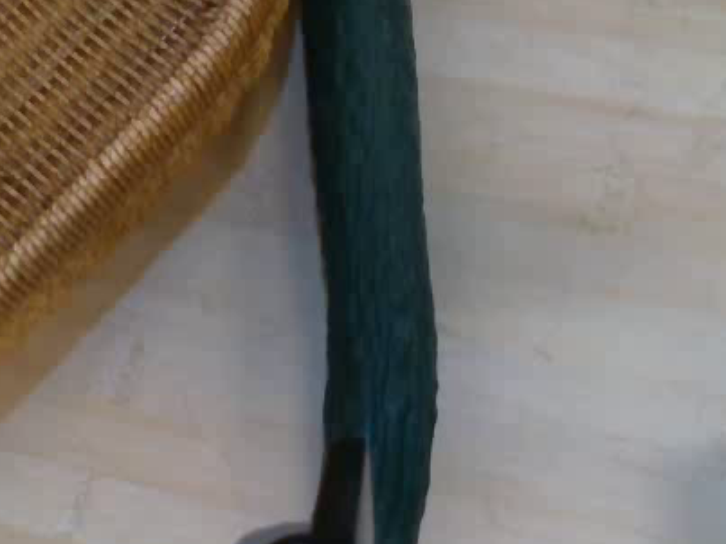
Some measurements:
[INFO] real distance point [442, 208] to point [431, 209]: 0.4 centimeters
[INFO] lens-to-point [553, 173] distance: 37.8 centimeters
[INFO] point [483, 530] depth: 34.1 centimeters
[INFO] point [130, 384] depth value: 38.2 centimeters
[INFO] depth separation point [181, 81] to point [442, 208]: 5.6 centimeters
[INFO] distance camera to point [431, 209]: 38.2 centimeters
